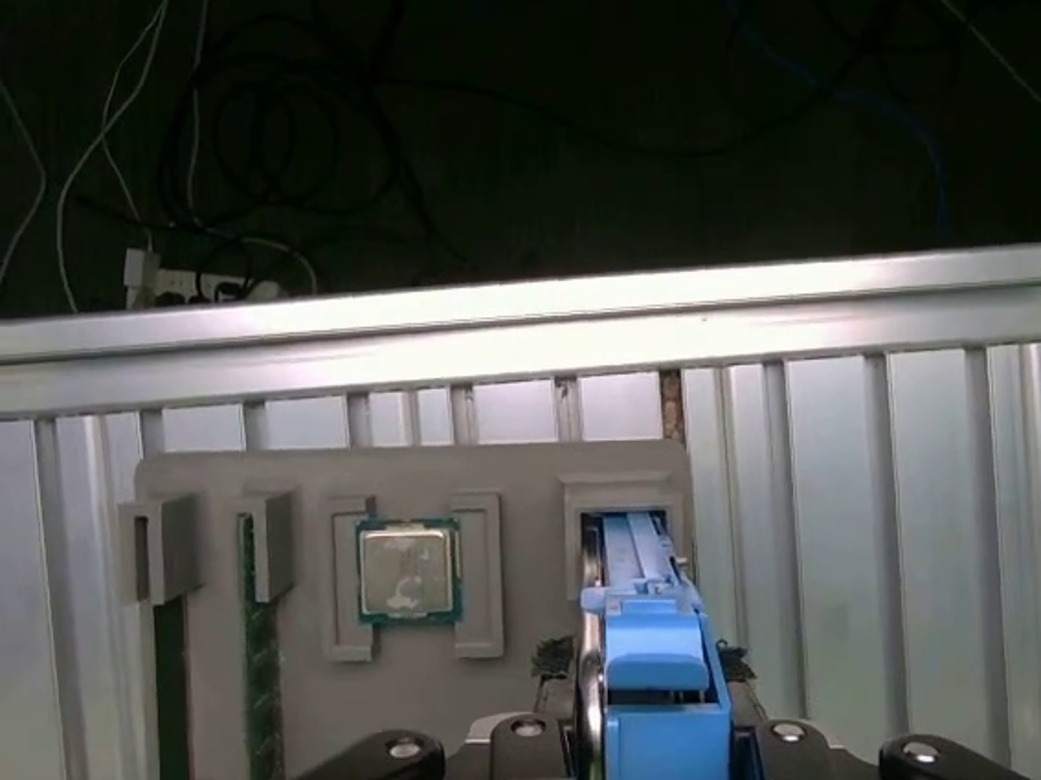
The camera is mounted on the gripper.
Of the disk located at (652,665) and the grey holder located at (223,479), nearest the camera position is the disk.
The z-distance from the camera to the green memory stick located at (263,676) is 10.1 inches.
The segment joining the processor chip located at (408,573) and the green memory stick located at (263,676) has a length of 2.5 inches.
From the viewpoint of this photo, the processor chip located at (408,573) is 10.1 inches away.
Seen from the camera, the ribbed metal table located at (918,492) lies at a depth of 11.0 inches.
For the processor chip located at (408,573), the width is 1.4 inches.
